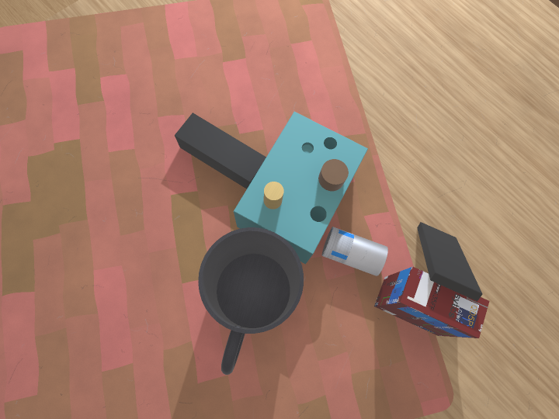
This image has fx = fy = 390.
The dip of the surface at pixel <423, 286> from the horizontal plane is 0°.
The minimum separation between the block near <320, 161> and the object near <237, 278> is 0.01 m.
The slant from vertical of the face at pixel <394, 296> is 0°.
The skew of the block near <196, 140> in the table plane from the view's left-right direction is 32°.
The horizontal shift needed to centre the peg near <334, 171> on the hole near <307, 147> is 0.04 m.
